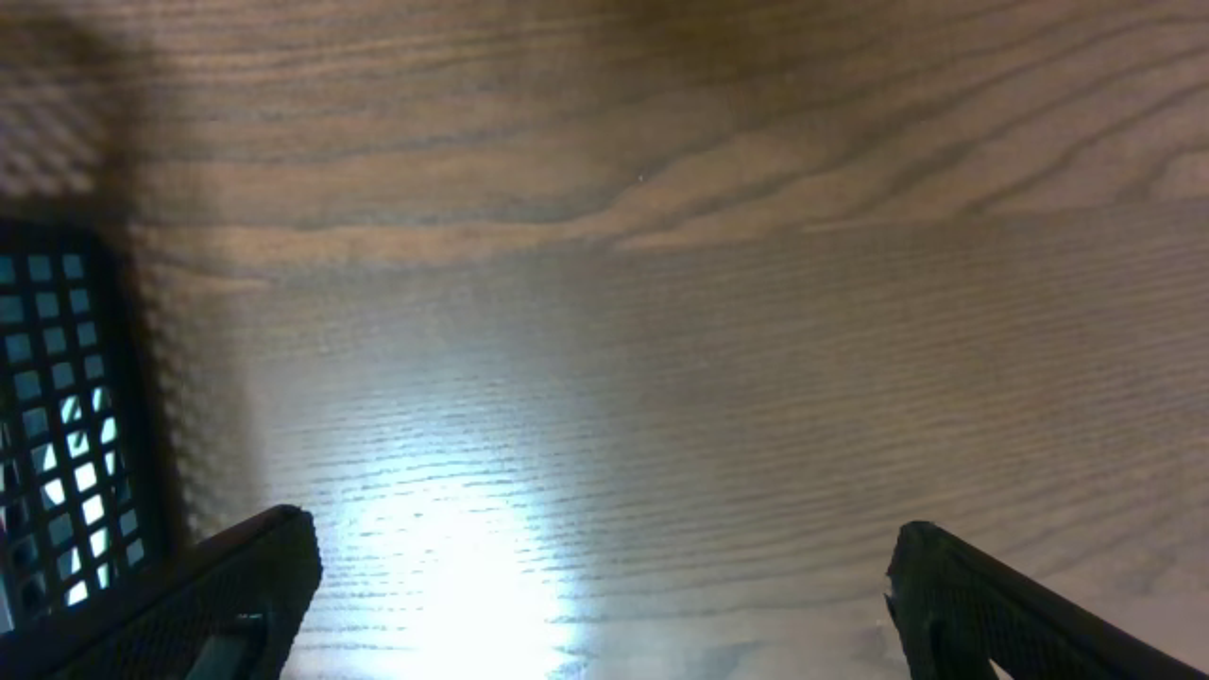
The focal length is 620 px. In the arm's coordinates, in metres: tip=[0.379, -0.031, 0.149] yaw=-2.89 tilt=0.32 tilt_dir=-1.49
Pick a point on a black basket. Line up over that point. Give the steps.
Black basket: pixel (82, 497)
Going straight down, the gripper lands at: (578, 378)
Error right in the picture ~ -0.176 m
Error up in the picture ~ -0.036 m
Picture right, in the arm's axes = (cos(yaw), sin(yaw)) = (cos(-2.89), sin(-2.89)) = (-0.969, -0.249)
Picture up, in the arm's axes = (-sin(yaw), cos(yaw)) = (0.249, -0.969)
Move = error right * picture right + error up * picture up = -0.176 * (-0.969, -0.249) + (-0.036) * (0.249, -0.969) = (0.162, 0.079) m
Target = tip + move = (0.379, -0.031) + (0.162, 0.079) = (0.541, 0.048) m
Distance to move = sqrt(0.162**2 + 0.079**2) = 0.180 m
Lined up before the move (within 0.02 m)? 0.180 >= 0.02, so no
